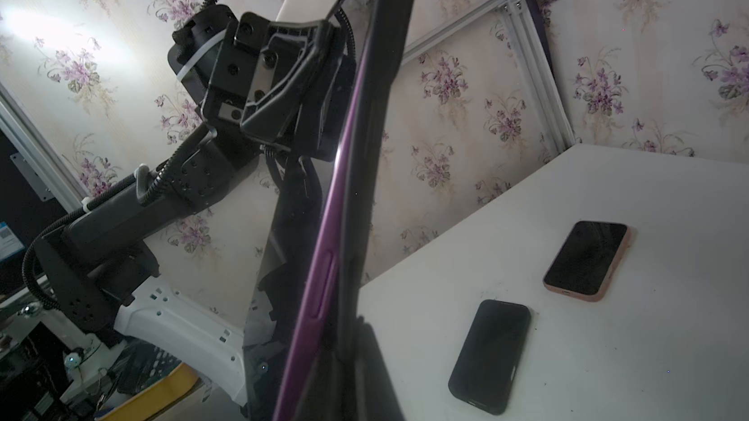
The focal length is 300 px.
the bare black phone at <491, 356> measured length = 5.8 inches
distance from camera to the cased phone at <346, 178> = 3.2 inches
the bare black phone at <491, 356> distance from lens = 16.3 inches
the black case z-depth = 3.4 inches
